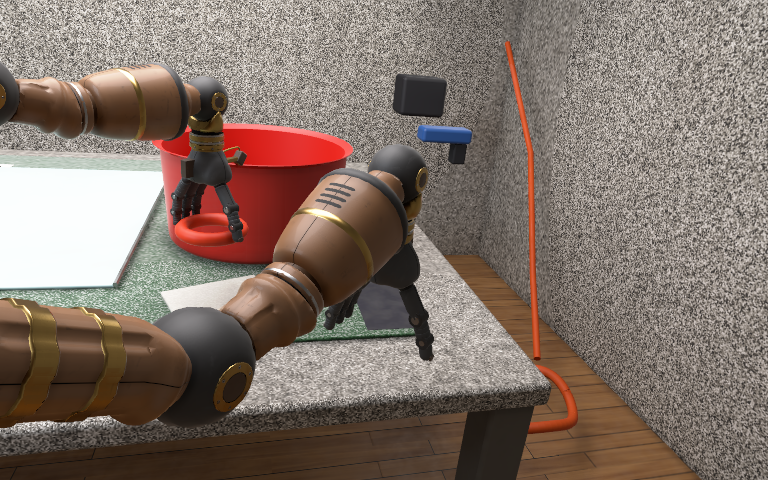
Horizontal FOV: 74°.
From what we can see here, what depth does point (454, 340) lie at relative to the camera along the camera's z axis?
3.300ft

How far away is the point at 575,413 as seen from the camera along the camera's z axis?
1817 mm

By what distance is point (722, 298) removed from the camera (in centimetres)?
170.2

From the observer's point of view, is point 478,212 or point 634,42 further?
point 478,212

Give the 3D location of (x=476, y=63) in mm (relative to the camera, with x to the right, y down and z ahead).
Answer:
(540, -1031, 2994)

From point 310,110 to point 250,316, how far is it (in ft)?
8.391

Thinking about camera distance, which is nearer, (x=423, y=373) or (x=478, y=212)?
(x=423, y=373)

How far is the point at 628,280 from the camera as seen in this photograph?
212.2 centimetres

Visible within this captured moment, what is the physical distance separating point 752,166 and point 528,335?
1276 mm

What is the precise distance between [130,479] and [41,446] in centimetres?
100.1

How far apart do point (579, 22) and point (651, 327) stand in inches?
56.85

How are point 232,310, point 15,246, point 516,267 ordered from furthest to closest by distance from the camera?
point 516,267, point 15,246, point 232,310

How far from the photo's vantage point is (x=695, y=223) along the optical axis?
180.4 centimetres

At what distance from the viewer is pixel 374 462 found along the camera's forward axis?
171.1 cm

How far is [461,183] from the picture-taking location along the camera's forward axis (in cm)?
326.7

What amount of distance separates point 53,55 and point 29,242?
5.769ft

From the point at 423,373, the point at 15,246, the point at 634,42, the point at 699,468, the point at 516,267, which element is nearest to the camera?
the point at 423,373

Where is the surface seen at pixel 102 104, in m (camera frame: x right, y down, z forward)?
(-0.395, -0.190, 0.719)

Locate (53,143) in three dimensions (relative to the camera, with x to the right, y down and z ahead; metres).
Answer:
(-1.693, -0.494, 2.625)

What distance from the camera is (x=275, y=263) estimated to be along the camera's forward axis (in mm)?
511

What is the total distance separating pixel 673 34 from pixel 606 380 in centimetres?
142.6

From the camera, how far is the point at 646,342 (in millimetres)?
2027
